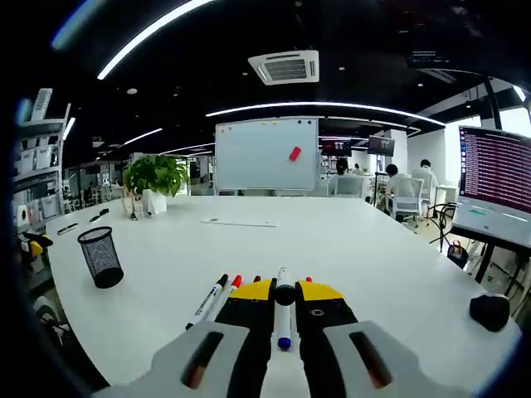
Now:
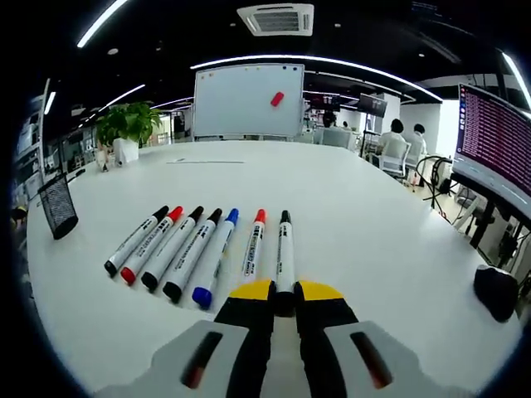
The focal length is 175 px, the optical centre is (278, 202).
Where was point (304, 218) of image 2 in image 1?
[337, 282]
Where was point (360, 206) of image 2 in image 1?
[378, 266]
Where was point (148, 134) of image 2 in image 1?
[176, 188]
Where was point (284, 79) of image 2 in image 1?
[299, 133]
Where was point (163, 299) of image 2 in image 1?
hidden
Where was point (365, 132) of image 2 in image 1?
[377, 173]
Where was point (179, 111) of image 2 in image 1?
[195, 157]
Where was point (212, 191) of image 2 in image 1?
[258, 260]
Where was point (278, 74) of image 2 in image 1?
[294, 128]
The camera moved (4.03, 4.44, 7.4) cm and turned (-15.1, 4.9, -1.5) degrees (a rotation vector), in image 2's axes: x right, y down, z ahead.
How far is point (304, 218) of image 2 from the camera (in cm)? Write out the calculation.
In image 1: (337, 282)
Lens distortion: too large to triangulate
Estimated depth ≈ 22.6 cm
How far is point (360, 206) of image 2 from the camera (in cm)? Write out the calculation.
In image 1: (378, 266)
Lens distortion: too large to triangulate
Estimated depth ≈ 26.2 cm
